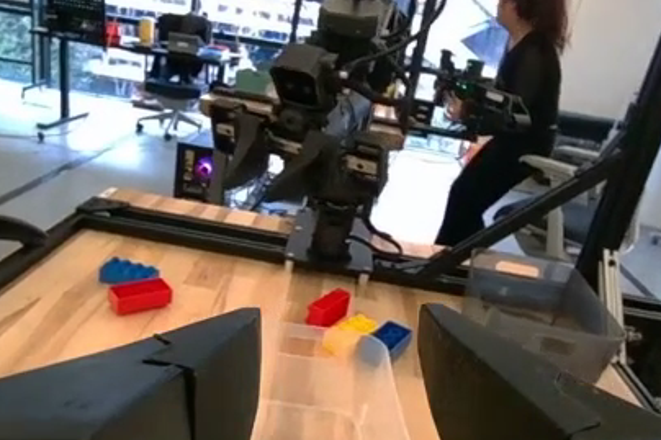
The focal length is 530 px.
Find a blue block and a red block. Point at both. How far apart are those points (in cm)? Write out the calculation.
Blue block: at (120, 272), depth: about 64.9 cm
Red block: at (146, 295), depth: about 59.9 cm
Gap across the image: about 5.1 cm
Depth gap = 64.9 - 59.9 = 5.0 cm
Distance = sqrt(gap across the image^2 + depth gap^2) = sqrt(5.1^2 + 5.0^2) = 7.1 cm
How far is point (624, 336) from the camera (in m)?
0.552
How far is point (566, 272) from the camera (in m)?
0.712
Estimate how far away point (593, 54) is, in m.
3.835
